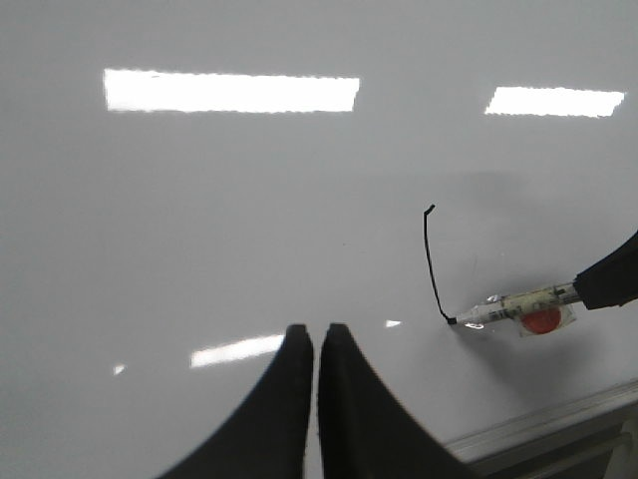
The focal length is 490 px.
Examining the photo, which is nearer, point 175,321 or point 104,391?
point 104,391

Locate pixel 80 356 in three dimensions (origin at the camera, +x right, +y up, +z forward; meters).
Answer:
(-0.135, -0.077, 0.279)

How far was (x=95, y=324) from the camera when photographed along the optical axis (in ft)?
0.94

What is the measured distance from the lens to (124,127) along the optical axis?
324 mm

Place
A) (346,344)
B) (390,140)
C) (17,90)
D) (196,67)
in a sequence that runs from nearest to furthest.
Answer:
1. (346,344)
2. (17,90)
3. (196,67)
4. (390,140)

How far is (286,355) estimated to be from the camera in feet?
0.31

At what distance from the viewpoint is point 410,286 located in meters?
0.39

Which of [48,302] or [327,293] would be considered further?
[327,293]

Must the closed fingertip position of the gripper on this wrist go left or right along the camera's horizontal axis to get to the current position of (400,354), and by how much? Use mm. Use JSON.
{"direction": "right", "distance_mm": 61}

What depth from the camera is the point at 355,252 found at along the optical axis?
37.4 cm

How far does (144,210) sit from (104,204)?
0.02m

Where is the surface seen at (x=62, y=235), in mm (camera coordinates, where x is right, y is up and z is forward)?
(-151, -9, 291)

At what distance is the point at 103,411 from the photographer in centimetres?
27.7

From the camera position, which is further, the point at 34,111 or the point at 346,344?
the point at 34,111

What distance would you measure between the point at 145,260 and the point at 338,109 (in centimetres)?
19.5

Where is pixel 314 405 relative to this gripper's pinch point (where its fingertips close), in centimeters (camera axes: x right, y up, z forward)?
(-0.3, -8.9, 20.8)

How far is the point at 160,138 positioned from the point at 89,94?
51 mm

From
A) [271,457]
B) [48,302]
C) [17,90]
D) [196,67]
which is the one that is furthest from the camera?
[196,67]

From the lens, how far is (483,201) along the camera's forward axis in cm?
44.8

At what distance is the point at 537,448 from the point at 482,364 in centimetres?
8.8

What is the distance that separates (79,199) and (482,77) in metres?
0.38

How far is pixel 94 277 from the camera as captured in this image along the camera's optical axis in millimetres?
293

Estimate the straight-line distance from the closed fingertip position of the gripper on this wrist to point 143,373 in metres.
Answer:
0.21

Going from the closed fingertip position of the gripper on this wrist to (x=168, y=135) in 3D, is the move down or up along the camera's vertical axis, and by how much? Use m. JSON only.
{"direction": "up", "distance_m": 0.090}

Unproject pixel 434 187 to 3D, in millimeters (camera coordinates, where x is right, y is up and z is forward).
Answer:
(99, 28, 427)

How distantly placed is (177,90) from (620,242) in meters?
0.46

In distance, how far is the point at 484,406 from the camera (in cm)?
38.9
